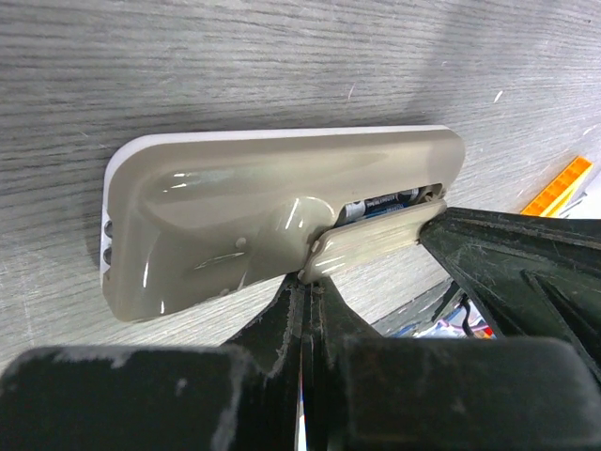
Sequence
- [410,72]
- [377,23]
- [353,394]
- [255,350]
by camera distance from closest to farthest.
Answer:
[353,394], [255,350], [377,23], [410,72]

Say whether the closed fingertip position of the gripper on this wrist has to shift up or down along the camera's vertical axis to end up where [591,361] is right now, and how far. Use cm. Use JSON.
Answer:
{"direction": "down", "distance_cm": 2.4}

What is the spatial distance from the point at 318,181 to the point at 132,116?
0.046m

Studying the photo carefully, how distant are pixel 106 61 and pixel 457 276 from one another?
0.414ft

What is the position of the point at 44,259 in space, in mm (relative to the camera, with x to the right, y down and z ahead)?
(-57, 8, 92)

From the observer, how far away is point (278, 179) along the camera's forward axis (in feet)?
0.314

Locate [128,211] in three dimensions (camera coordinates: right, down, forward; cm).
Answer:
(-3.3, -0.3, 8.0)

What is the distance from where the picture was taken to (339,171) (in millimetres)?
107

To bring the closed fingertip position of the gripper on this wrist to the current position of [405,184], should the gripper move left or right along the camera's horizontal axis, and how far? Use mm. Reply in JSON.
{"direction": "right", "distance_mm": 31}

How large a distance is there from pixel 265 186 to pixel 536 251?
0.287 ft

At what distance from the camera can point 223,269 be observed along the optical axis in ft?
0.333

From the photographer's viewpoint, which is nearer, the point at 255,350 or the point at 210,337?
the point at 255,350

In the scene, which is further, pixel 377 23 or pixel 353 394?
pixel 377 23

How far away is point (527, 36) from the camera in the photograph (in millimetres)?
162

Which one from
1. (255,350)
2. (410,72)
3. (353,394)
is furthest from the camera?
(410,72)

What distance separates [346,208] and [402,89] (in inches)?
1.84

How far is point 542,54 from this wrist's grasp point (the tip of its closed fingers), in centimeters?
15.1

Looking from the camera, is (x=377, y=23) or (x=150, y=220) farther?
(x=377, y=23)

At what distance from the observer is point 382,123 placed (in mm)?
139

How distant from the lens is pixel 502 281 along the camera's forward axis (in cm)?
13.4

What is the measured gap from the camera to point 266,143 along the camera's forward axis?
95mm

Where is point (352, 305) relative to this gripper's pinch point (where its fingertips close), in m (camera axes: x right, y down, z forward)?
(0.030, 0.031, 0.103)

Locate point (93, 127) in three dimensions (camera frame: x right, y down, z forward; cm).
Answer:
(-4.0, -1.9, 7.9)

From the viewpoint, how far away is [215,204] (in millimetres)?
89

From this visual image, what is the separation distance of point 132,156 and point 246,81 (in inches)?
1.24

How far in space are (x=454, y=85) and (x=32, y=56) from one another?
0.135 meters

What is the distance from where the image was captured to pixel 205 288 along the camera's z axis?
10.2 cm
